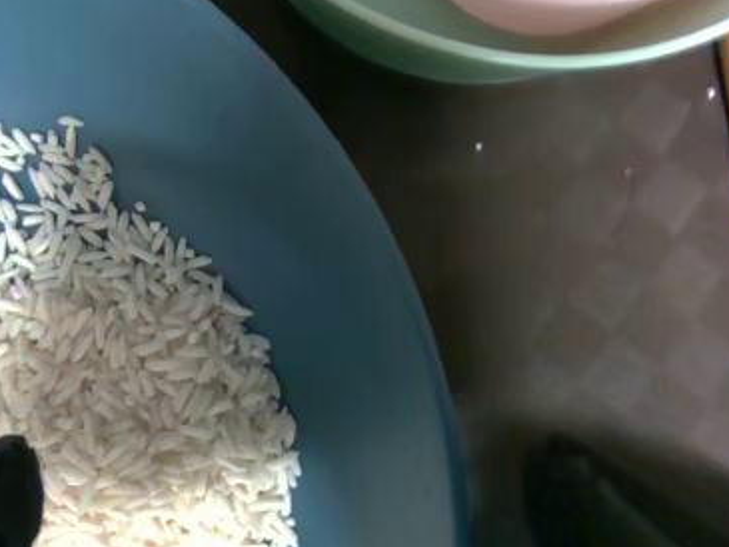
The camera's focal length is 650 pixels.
Of the two, the spot at pixel (710, 204) and the spot at pixel (340, 274), the one nearest the camera is the spot at pixel (340, 274).
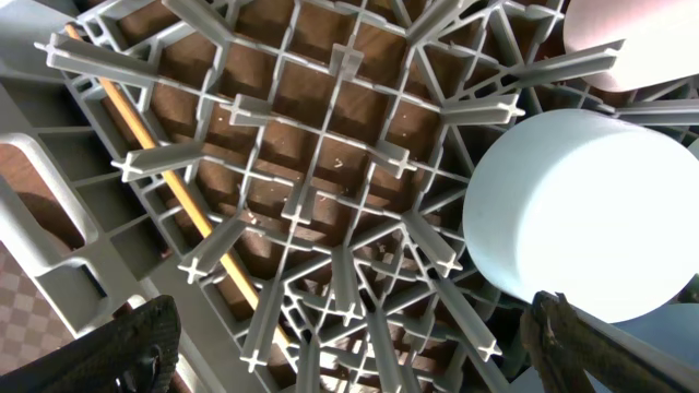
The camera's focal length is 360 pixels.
Of the two, the spot at pixel (450, 264) and the spot at pixel (153, 131), the one nearest the camera is the spot at pixel (450, 264).
